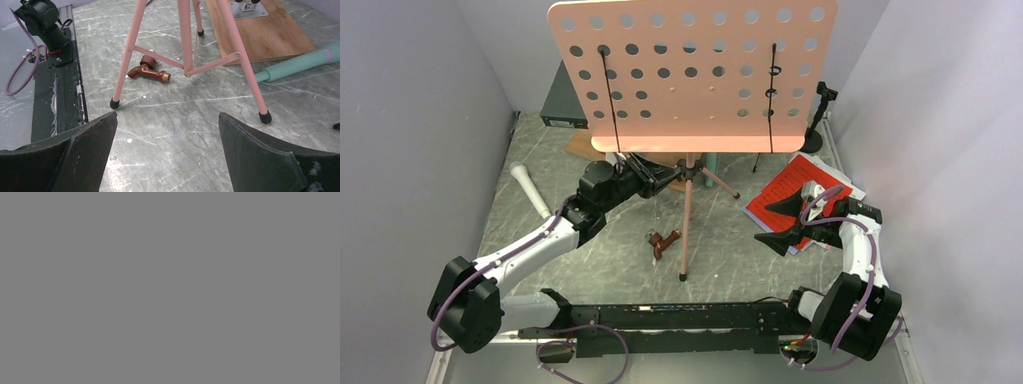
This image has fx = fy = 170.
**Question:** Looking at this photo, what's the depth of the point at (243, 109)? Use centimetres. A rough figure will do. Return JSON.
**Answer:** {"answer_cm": 35}

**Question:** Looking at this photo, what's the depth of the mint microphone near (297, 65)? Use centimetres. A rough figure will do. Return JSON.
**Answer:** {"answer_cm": 37}

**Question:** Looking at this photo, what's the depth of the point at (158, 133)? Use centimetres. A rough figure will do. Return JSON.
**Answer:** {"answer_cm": 35}

